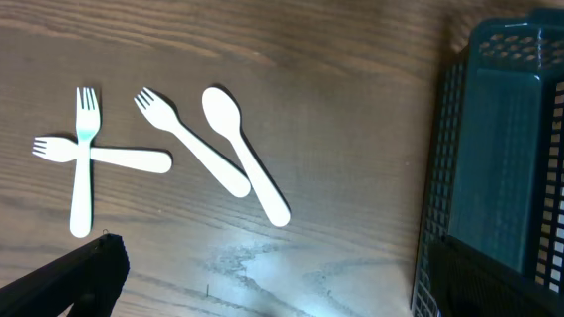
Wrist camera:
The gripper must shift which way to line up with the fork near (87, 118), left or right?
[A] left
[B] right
A

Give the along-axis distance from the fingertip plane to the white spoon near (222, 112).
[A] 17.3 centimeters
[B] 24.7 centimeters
B

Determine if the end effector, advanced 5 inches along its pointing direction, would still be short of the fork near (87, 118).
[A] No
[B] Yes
B

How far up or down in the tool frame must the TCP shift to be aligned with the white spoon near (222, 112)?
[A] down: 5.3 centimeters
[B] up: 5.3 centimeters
A

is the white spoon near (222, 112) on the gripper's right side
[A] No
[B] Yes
A

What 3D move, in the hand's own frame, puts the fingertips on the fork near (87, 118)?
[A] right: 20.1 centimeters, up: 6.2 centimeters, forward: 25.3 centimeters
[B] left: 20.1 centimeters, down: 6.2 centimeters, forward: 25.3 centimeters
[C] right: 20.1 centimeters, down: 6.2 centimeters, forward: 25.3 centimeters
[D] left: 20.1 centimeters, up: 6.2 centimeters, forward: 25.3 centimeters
B

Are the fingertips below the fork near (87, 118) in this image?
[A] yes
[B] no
A

